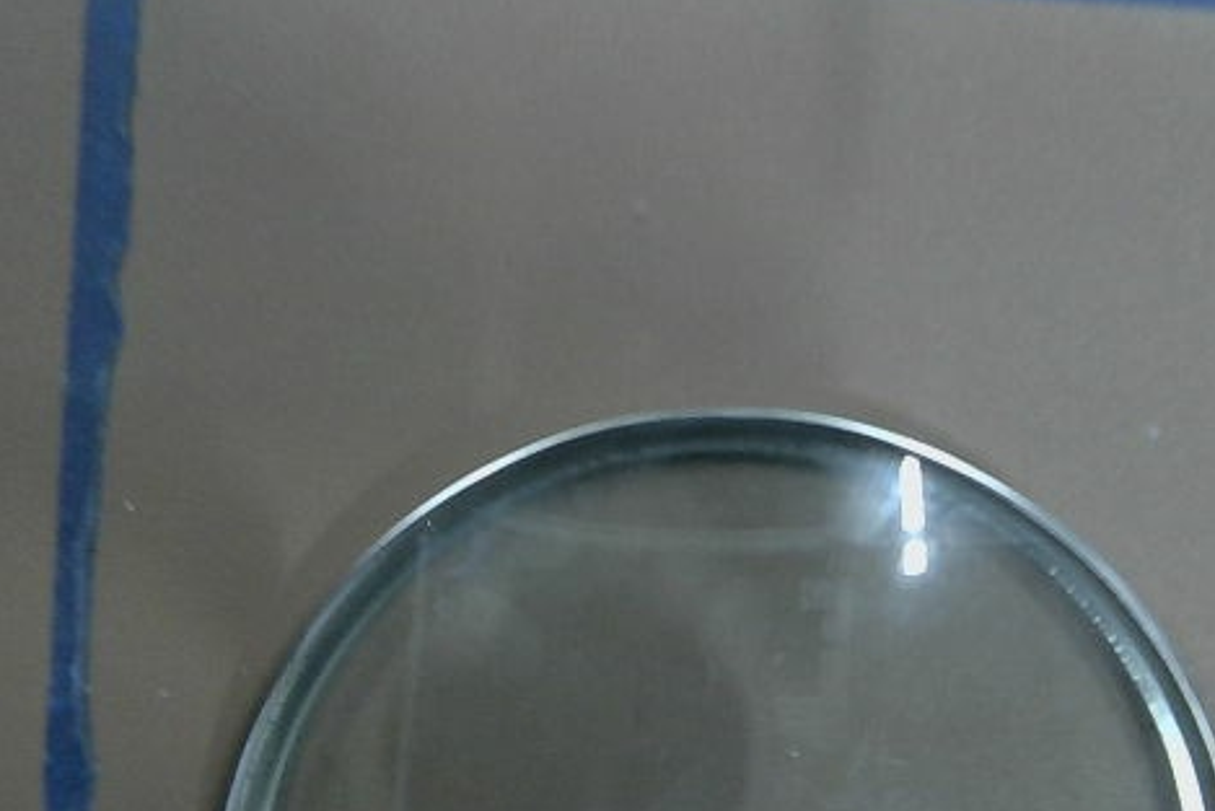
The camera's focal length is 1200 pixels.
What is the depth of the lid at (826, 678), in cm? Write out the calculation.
Actual size ≈ 15.6 cm
Opposite edges: (275, 678), (1185, 678)
Size in the image = 1185 - 275 = 910 px
Depth = focal length · actual size / size in the image = 1200 · 15.6 / 910 = 20.6 cm
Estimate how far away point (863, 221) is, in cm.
20.9
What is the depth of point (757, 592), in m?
0.209
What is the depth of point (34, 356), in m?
0.207
